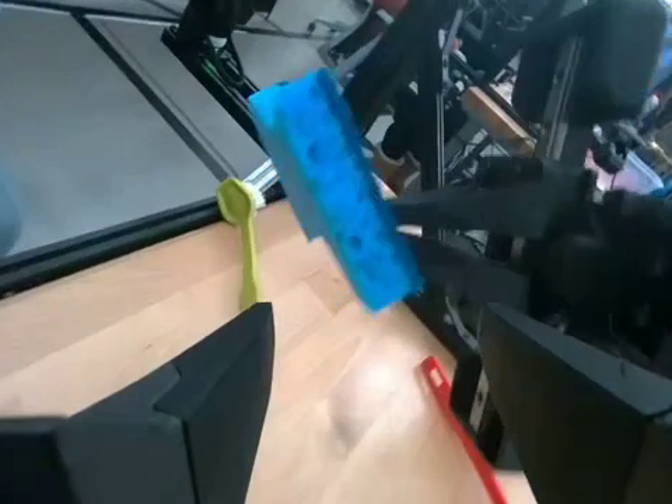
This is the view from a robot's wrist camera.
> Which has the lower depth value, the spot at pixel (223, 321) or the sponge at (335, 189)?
It's the sponge at (335, 189).
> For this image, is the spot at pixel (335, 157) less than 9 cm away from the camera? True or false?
False
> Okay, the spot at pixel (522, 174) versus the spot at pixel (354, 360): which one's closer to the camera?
Closer: the spot at pixel (522, 174)
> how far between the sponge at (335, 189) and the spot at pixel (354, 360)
approx 29.9 cm
